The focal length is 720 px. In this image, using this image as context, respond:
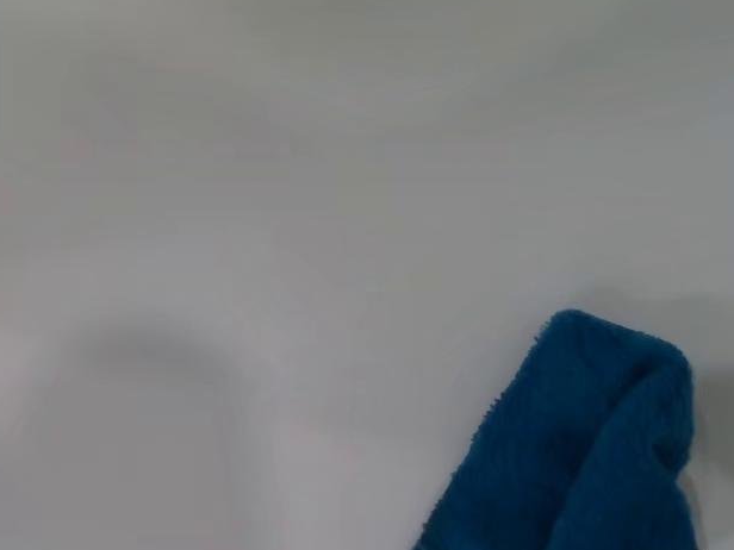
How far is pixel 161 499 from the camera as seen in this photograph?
250 mm

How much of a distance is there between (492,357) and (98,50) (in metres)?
0.181

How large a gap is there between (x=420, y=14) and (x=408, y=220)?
0.066m

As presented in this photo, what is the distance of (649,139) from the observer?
0.216 meters

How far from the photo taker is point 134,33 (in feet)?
0.871

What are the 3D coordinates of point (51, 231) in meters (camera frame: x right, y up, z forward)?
(-0.115, 0.016, 0.267)

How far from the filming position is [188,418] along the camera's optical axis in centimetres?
25.0

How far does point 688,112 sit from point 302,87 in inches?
4.78

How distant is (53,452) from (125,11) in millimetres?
161

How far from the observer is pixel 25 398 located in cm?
26.2

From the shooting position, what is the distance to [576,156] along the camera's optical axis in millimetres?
220

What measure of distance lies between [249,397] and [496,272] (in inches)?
3.62

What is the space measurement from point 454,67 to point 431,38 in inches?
0.47

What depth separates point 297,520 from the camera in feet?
0.780

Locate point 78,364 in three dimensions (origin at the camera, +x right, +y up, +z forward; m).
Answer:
(-0.103, -0.032, 0.260)

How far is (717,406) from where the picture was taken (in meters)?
0.210

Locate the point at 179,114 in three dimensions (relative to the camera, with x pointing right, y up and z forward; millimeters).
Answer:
(-67, 57, 259)

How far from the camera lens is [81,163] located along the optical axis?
26.7cm
